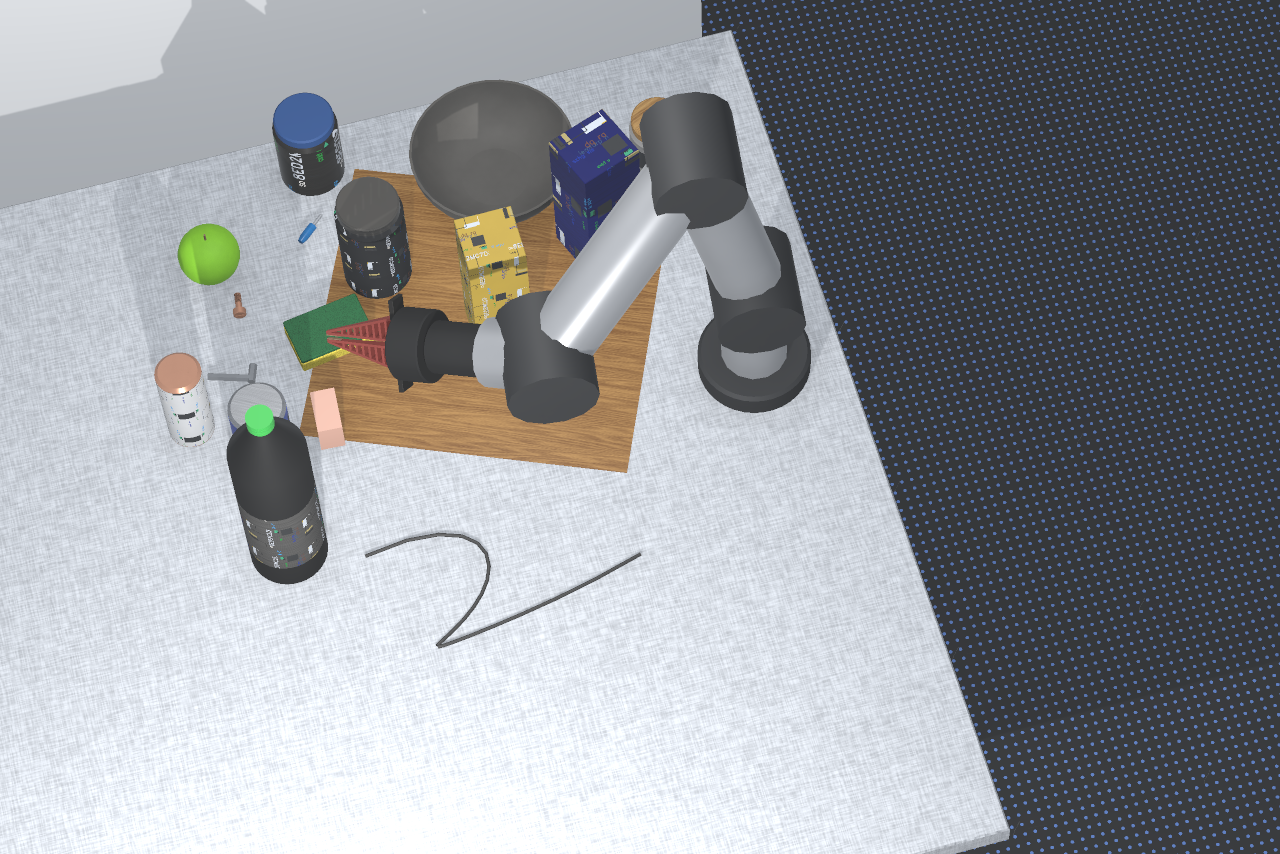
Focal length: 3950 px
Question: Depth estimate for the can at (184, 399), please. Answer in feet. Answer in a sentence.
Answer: It's 14.5ft away.

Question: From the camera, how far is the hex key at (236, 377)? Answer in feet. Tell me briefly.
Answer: Roughly 14.9ft.

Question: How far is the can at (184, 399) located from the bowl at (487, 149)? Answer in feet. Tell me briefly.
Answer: Roughly 1.7ft.

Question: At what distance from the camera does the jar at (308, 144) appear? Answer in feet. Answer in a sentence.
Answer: It's about 15.0ft away.

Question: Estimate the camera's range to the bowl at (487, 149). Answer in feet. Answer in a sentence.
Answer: It's about 15.4ft away.

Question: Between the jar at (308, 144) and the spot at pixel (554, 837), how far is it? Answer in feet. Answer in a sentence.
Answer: They're about 2.9ft apart.

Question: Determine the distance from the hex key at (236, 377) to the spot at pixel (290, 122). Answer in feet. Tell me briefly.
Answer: 1.0ft

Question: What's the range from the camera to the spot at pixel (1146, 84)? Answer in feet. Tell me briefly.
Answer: Around 19.1ft.

